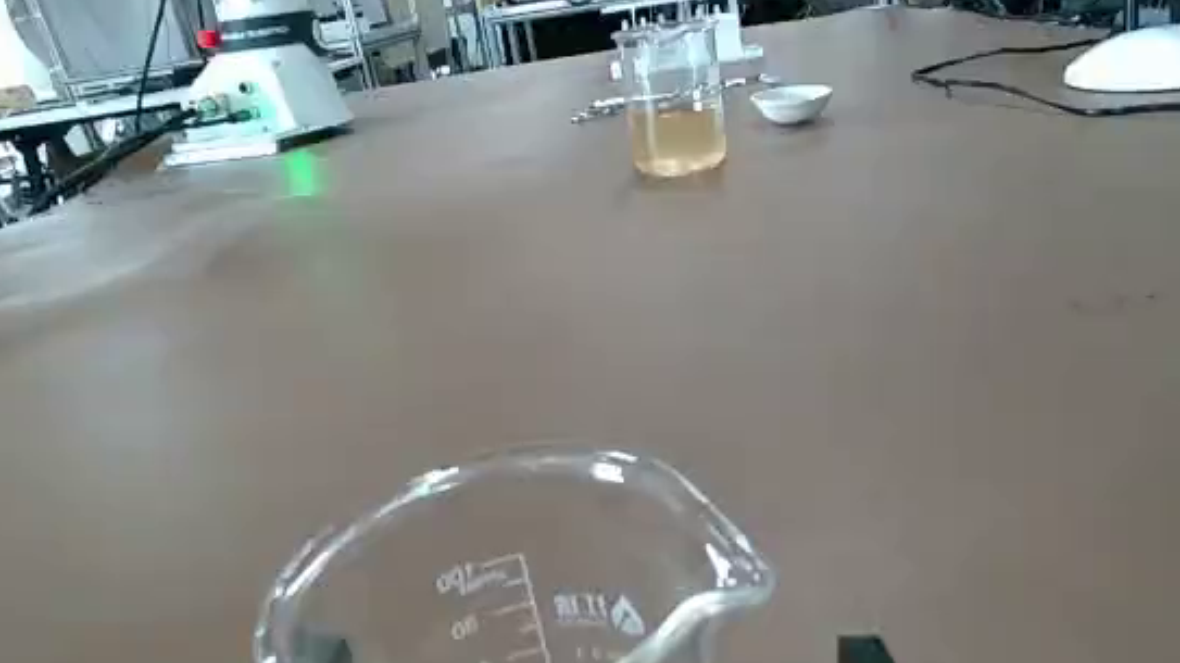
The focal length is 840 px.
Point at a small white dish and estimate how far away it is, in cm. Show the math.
Position in the image: (787, 105)
Endpoints: (757, 105), (824, 105)
Size in the image = 824 - 757 = 67 px
True size ≈ 5.6 cm
Distance from the camera = focal length * true size / size in the image = 840 * 5.6 / 67 = 70.2 cm
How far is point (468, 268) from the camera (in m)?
0.48
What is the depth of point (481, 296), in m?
0.43
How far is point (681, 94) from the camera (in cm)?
59.2
